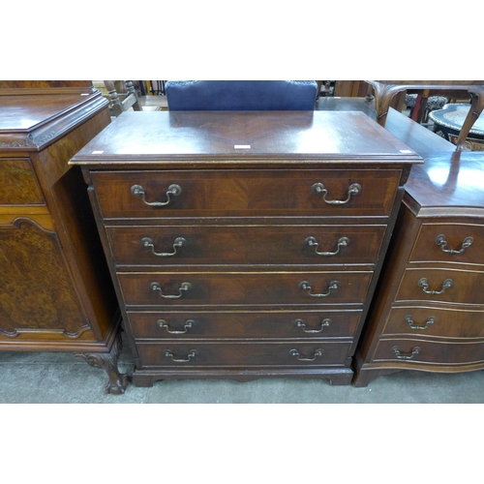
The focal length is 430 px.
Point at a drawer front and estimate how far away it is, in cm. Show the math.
Location: (243, 193)
Endpoints: (98, 193), (394, 193)
Size in pixels = 394 - 98 = 296 px
Actual size ≈ 71.3 cm
Distance = focal length × actual size / size in pixels = 430 × 71.3 / 296 = 103.6 cm
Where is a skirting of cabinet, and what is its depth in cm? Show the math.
Location: (241, 375)
Endpoints: (133, 375), (351, 375)
Size in pixels = 351 - 133 = 218 px
Actual size ≈ 71.3 cm
Distance = focal length × actual size / size in pixels = 430 × 71.3 / 218 = 140.6 cm
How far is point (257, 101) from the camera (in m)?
1.30
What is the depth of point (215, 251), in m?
1.11
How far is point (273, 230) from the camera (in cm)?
108.2
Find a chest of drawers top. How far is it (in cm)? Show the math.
Location: (242, 140)
Endpoints: (71, 161), (413, 152)
Size in pixels = √((413 - 71)² + (161 - 152)²) = 342 px
Actual size ≈ 84.9 cm
Distance = focal length × actual size / size in pixels = 430 × 84.9 / 342 = 106.7 cm
